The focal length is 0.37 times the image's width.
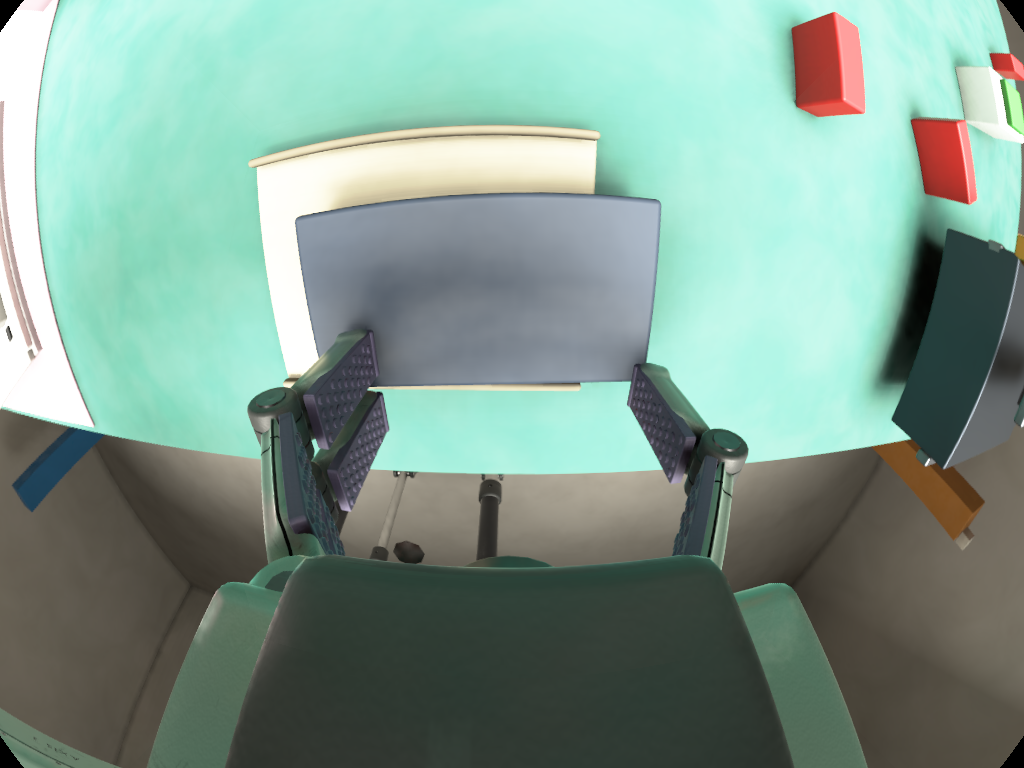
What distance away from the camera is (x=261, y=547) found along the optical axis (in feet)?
4.743

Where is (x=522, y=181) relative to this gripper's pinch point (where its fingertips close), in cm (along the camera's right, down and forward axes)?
(0.6, -8.4, 0.0)

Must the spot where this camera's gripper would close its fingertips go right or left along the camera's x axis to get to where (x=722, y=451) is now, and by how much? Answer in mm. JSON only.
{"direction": "right", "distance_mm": 59}

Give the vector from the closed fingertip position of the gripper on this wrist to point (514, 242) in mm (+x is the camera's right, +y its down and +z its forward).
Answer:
(3, -51, -16)

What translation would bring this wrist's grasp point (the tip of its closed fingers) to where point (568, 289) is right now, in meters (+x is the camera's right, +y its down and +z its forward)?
(0.022, -0.036, -0.008)

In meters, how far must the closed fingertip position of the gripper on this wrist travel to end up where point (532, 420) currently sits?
0.064

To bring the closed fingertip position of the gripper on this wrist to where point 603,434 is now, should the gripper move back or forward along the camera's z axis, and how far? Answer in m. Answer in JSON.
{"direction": "forward", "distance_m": 0.066}

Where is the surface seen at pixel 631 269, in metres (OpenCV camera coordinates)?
(0.041, -0.040, 0.121)

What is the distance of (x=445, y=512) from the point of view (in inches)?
50.02

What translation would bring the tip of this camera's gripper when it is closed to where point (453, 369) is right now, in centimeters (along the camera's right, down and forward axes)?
(-2.0, -0.9, 0.5)

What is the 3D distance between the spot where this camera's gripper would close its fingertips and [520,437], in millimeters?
71

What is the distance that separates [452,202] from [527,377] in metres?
0.068

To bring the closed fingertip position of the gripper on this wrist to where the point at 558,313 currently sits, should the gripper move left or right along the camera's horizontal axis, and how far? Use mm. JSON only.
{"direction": "right", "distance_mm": 18}

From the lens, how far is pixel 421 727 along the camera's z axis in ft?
0.041

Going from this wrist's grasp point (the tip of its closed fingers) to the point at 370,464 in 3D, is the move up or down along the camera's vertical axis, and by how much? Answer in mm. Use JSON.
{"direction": "down", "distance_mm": 25}

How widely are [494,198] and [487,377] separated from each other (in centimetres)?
6.4

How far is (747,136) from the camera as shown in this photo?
0.123 metres

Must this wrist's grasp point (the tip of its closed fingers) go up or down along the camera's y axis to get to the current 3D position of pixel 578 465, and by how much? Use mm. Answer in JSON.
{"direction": "down", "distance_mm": 43}

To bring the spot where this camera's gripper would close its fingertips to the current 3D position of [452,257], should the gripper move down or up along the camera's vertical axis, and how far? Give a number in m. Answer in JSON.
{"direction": "up", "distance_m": 0.046}

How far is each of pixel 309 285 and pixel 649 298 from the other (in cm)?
12.4
